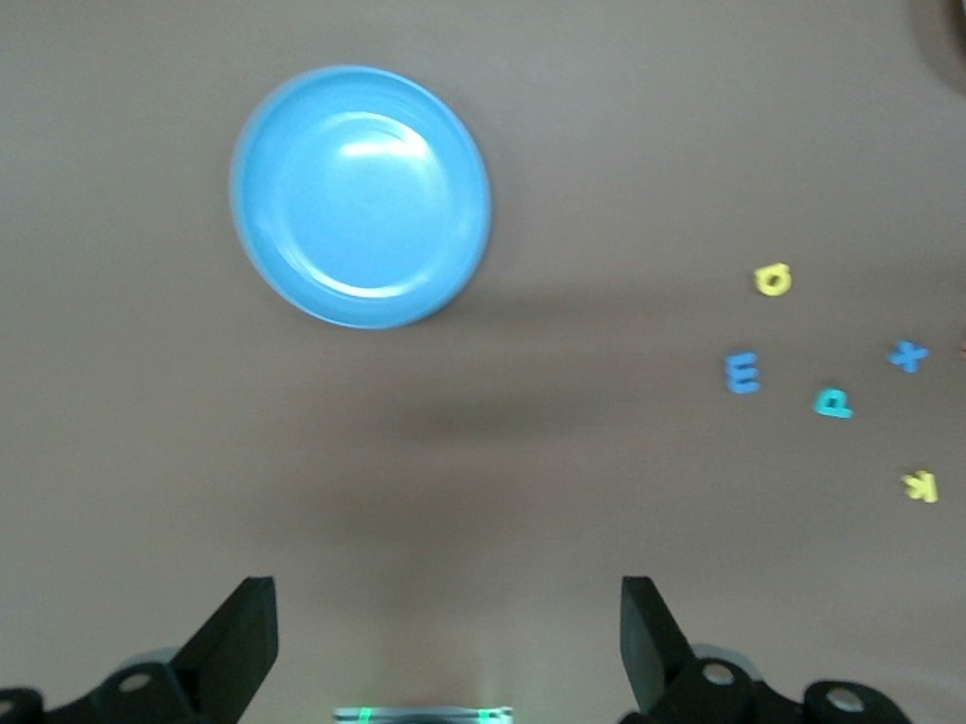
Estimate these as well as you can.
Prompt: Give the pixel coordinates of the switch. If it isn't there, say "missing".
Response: missing

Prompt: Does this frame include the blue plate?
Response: yep

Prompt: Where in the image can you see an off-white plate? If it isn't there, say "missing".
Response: missing

